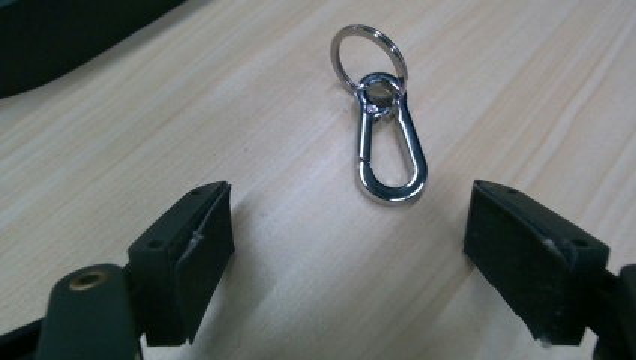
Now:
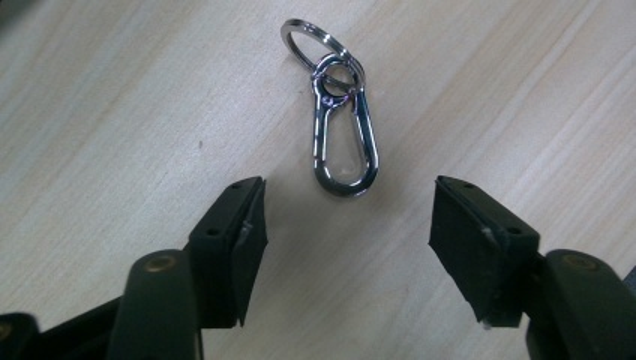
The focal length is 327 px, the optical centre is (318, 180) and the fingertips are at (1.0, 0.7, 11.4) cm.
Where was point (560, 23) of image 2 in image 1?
[588, 61]
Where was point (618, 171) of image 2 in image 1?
out of view
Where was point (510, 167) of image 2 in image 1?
[576, 185]
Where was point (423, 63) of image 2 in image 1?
[461, 91]
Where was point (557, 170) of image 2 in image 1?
[634, 192]
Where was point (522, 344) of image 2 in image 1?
out of view
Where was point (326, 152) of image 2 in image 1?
[371, 158]
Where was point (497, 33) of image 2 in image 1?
[527, 69]
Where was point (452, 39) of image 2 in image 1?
[484, 74]
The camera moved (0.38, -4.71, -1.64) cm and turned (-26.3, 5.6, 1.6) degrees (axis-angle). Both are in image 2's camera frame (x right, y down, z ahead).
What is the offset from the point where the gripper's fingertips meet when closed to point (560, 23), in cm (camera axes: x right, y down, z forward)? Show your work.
In image 1: (588, 61)
Lens distortion: small
Corrected for the turn = (588, 61) rotated by (26.3, -5.6, -1.6) degrees = (611, -149)
Disparity in y = -149 - 23 = -172 px
Pixels from centre = -149 - 180 = -329 px
Depth = (focal length · move down - pixels from centre · move ahead) / disparity = (327 · (-4.71) - (-329) · (-1.64)) / (-172) = (-1540.17 - 539.56) / (-172) = -2079.73 / (-172) = 12.1 cm
Right of the camera ≈ 9.1 cm
Down from the camera ≈ -5.9 cm
Offset = (right, down, depth) - fingertips = (9.1, -5.9, 12.1) - (1.0, 0.7, 11.4) = (8.1, -6.6, 0.7) cm
Would closing now pinch that exact spot? no
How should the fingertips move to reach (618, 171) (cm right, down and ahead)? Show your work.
In image 1: out of view, so can't triangulate
Depth by eye ≈ 13.2 cm
Right of the camera ≈ 12.3 cm
Down from the camera ≈ -0.3 cm
Offset = (right, down, depth) - fingertips = (12.3, -0.3, 13.2) - (1.0, 0.7, 11.4) = (11.3, -1.0, 1.8) cm
Would closing now pinch that exact spot? no
